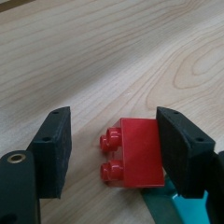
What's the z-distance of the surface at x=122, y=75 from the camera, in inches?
5.6 inches

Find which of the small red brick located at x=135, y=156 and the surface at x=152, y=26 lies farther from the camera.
the surface at x=152, y=26

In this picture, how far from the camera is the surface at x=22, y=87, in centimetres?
12.0 centimetres

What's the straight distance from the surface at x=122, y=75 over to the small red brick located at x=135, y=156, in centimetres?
7.1 centimetres

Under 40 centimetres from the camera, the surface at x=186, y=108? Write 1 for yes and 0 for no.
1

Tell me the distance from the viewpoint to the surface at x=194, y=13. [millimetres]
185 millimetres

